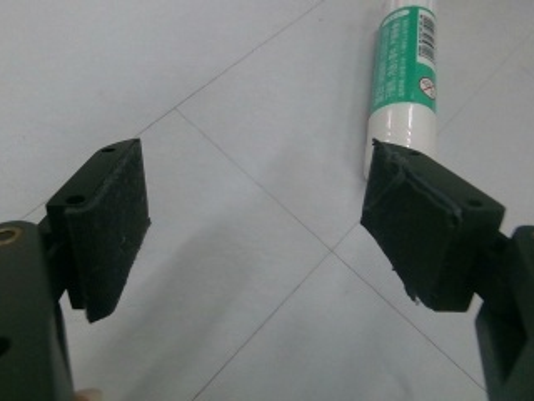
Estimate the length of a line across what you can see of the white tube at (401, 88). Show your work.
True span ~ 2.4 cm
Edge pixels: (373, 87), (434, 91)
Span in pixels = sqrt((434 - 373)**2 + (91 - 87)**2) = 61 px
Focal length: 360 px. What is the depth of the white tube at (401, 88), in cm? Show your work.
Depth = focal length * true span / span in pixels = 360 * 2.4 / 61 = 14.2 cm
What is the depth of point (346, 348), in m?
0.13
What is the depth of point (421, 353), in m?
0.13
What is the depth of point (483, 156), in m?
0.16
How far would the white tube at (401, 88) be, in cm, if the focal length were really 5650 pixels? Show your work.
Depth = focal length * true span / span in pixels = 5650 * 2.4 / 61 = 222.3 cm
